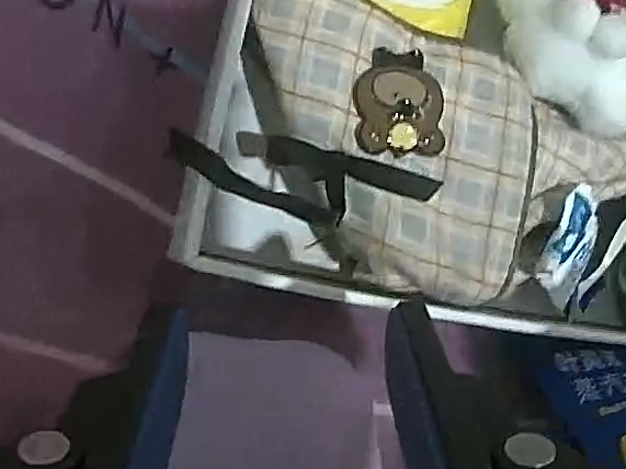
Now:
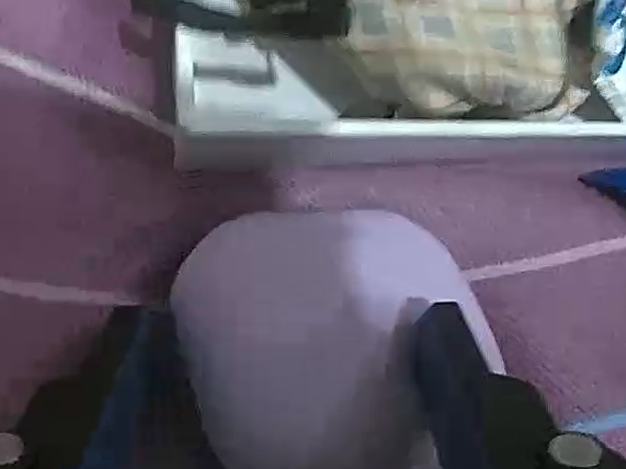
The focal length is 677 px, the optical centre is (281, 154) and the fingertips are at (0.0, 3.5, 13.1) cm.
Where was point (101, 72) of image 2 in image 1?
[130, 175]
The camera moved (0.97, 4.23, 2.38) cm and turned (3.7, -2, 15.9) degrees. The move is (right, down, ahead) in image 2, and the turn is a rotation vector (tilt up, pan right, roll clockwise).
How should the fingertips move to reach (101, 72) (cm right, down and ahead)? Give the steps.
In image 1: (130, 175)
Lens distortion: small
Corrected for the turn = (130, 175) rotated by (-3.7, 2, -15.9) degrees = (171, 255)
Disparity in y = 255 - 72 = 183 px
Pixels from centre = 255 - 154 = 101 px
Depth = (focal length * move down - pixels from centre * move ahead) / disparity = (677 * 4.23 - 101 * 2.38) / 183 = (2863.71 - 240.38) / 183 = 2623.33 / 183 = 14.3 cm
Right of the camera = (x - centre x) * depth / focal length = (101 - 281) * 14.3 / 677 = -3.8 cm
Down from the camera = (y - centre y) * depth / focal length = (72 - 154) * 14.3 / 677 = -1.7 cm
From the fingertips = (right, down, depth) - fingertips = (-3.8, -1.7, 14.3) - (0.0, 3.5, 13.1) = (-3.8, -5.2, 1.2) cm
Would closing now pinch that exact spot? no
